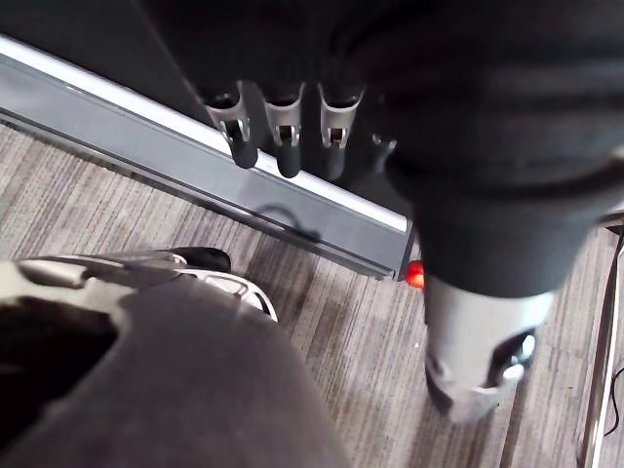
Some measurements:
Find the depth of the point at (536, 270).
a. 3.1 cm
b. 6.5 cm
b. 6.5 cm
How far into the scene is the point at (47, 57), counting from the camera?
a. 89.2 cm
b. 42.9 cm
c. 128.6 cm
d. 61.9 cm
b. 42.9 cm
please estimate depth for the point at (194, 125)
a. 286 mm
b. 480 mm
b. 480 mm
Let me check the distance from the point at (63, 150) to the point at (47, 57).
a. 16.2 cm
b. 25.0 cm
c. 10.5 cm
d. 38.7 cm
a. 16.2 cm
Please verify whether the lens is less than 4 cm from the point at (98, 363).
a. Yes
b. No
b. No
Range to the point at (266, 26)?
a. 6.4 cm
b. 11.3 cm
a. 6.4 cm
